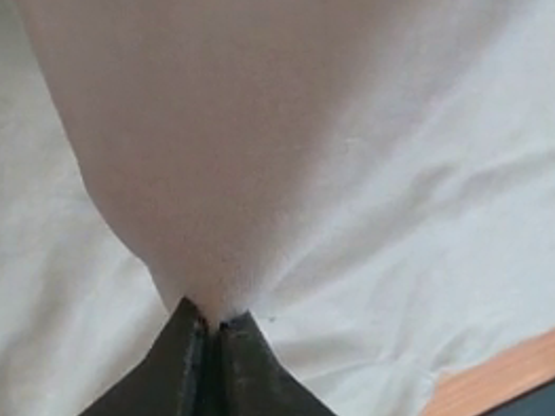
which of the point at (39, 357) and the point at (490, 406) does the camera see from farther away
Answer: point at (490, 406)
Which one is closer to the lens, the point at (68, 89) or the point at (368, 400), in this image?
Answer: point at (68, 89)
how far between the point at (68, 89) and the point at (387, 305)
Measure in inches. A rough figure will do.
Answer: 8
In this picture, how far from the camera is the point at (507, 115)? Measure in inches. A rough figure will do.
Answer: 12
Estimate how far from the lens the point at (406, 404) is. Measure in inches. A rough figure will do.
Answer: 15
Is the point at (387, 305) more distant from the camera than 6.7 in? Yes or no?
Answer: Yes
